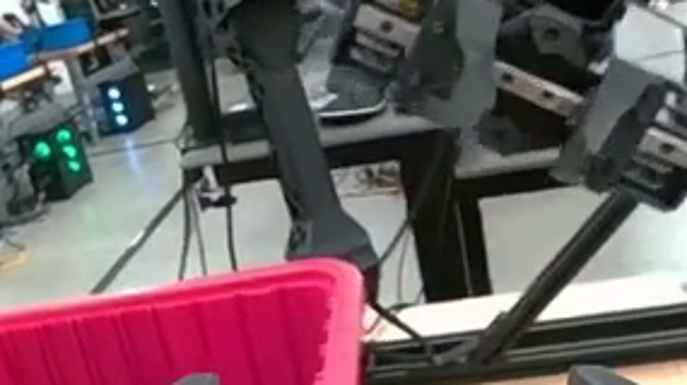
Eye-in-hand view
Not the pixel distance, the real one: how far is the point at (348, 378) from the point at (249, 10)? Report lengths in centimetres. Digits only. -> 38.7
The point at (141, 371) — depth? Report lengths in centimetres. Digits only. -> 57.5
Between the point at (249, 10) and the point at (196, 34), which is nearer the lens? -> point at (249, 10)
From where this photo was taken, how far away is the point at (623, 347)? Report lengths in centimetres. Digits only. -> 71.4
